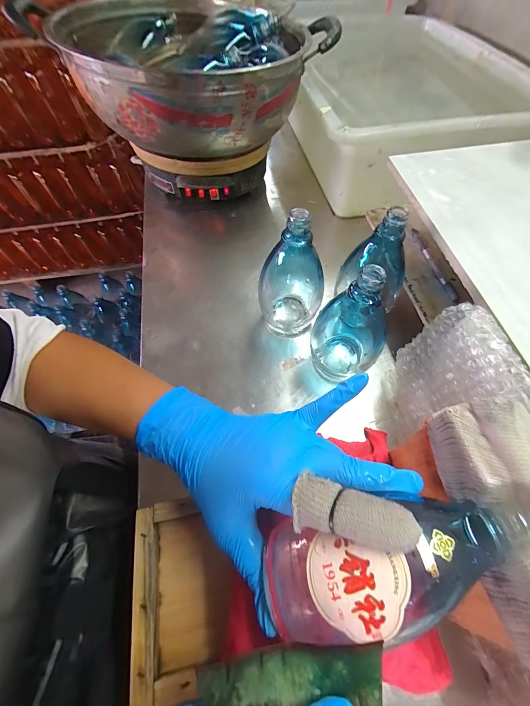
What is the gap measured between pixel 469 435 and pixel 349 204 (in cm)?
44.8

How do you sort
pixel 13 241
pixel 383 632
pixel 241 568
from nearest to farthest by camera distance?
pixel 383 632
pixel 241 568
pixel 13 241

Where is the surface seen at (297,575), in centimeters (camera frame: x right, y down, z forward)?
(1.9, 12.5, 16.5)

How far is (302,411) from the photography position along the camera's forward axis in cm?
21.4

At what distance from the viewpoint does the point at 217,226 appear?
1.696ft

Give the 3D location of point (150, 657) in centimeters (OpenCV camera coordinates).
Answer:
(-7.6, 20.6, 20.6)

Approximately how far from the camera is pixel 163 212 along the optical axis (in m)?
0.528

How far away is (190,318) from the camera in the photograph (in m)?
0.391

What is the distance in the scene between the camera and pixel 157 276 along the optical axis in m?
0.445

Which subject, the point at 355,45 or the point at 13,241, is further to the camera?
the point at 13,241

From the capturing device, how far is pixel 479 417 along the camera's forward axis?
0.555 ft

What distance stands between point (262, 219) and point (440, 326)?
1.237 feet

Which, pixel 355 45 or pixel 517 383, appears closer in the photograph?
pixel 517 383

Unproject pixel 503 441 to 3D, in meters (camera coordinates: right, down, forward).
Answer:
(0.135, 0.049, 0.157)

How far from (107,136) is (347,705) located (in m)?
1.211

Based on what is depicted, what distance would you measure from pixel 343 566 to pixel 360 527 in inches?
0.89

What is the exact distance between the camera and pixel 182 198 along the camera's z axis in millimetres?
520

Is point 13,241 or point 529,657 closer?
point 529,657

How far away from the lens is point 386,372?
1.132 ft

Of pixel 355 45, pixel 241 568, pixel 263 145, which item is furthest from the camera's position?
pixel 355 45

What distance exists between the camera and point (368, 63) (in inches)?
28.18

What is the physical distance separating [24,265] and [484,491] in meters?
1.597

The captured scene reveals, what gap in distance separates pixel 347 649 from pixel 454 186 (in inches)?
15.74
